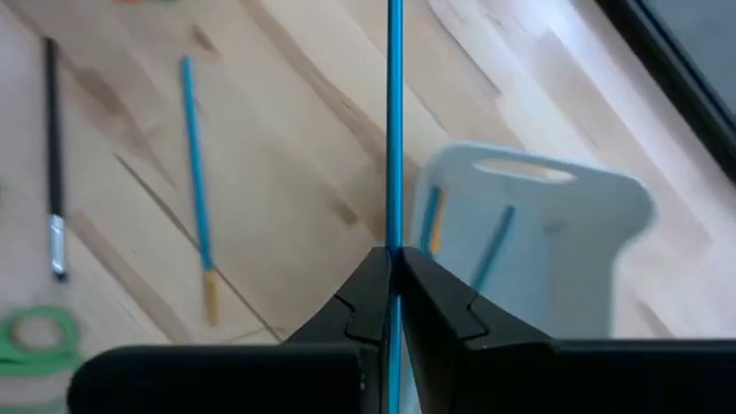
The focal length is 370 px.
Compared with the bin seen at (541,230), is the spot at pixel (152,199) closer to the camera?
Yep.

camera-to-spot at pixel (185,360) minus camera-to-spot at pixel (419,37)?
Roughly -236 mm.

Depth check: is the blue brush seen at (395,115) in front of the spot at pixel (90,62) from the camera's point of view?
Yep.

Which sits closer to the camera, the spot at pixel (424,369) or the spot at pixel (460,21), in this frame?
The spot at pixel (424,369).

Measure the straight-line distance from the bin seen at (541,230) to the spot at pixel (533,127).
Roughly 79 mm.

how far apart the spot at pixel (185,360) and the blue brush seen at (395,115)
Roughly 92 mm.

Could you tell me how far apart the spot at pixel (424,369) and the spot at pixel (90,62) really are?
Roughly 256 mm.

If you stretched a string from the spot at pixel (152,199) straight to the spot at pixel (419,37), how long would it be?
Roughly 210 mm.

